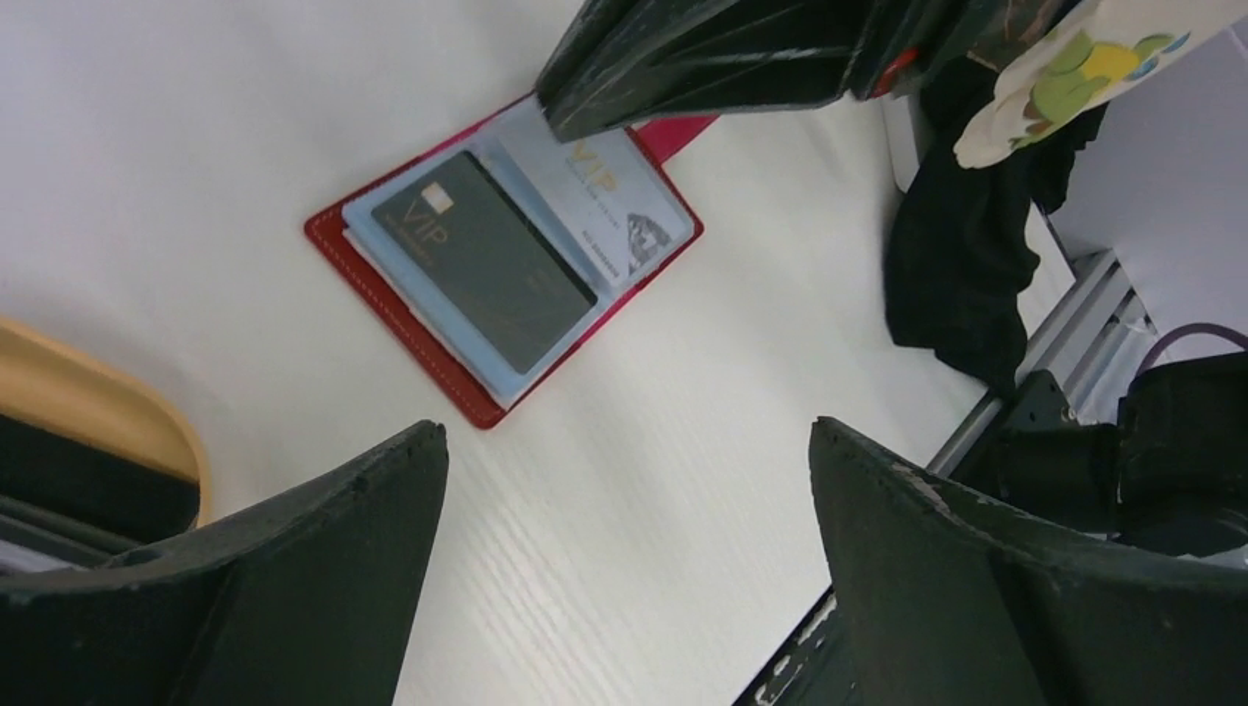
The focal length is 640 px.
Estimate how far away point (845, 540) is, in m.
0.121
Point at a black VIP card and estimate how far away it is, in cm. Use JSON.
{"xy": [452, 219], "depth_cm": 25.8}
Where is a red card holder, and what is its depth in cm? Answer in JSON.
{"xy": [661, 138], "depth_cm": 31.7}
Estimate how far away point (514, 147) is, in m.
0.279
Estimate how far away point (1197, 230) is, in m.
0.527
